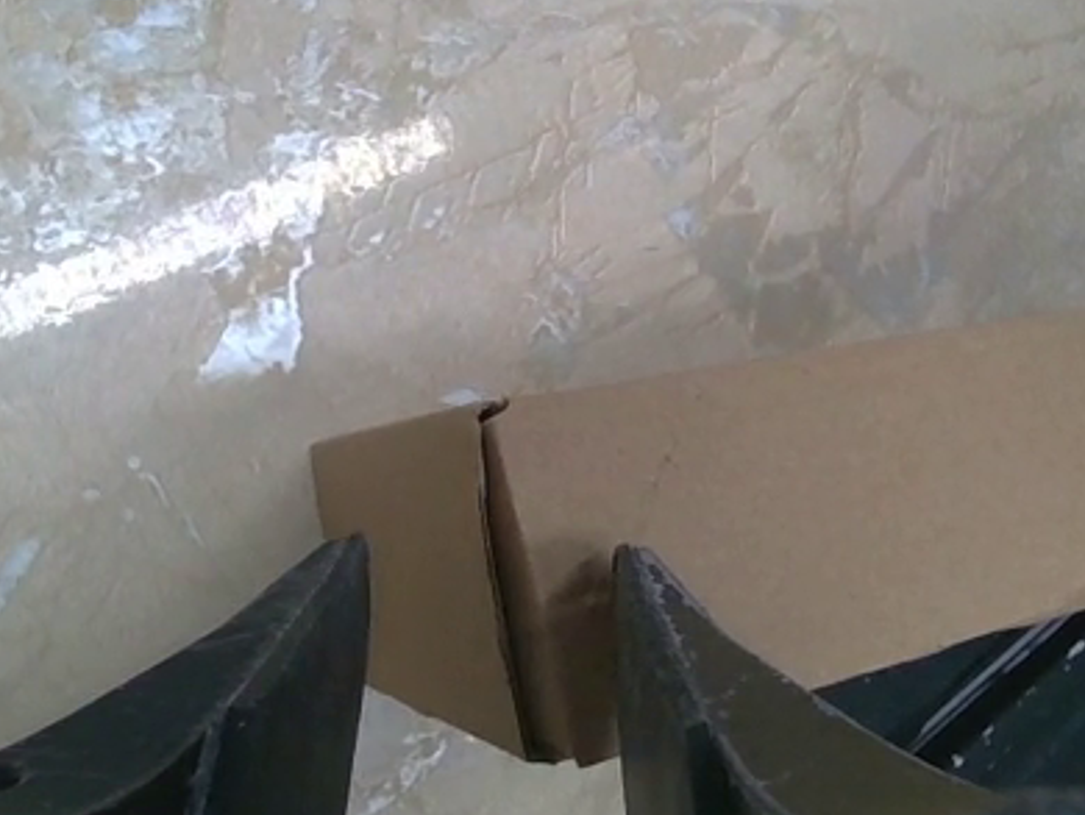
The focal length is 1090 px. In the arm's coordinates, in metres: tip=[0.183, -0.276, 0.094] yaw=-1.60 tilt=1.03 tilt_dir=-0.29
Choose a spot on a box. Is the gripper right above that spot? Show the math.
Box: pixel (891, 499)
Where the gripper would land: (480, 571)
Error right in the image ~ 0.066 m
Error up in the image ~ 0.011 m
Image right, in the arm's axes = (cos(yaw), sin(yaw)) = (cos(-1.60), sin(-1.60)) = (-0.029, -1.000)
Image up, in the arm's axes = (-sin(yaw), cos(yaw)) = (1.000, -0.029)
Move = error right * image right + error up * image up = 0.066 * (-0.029, -1.000) + 0.011 * (1.000, -0.029) = (0.009, -0.066) m
Target = tip + move = (0.183, -0.276) + (0.009, -0.066) = (0.192, -0.342) m
Distance to move = sqrt(0.009**2 + (-0.066)**2) = 0.067 m
Lined up (within 0.02 m)? 0.067 >= 0.02, so no
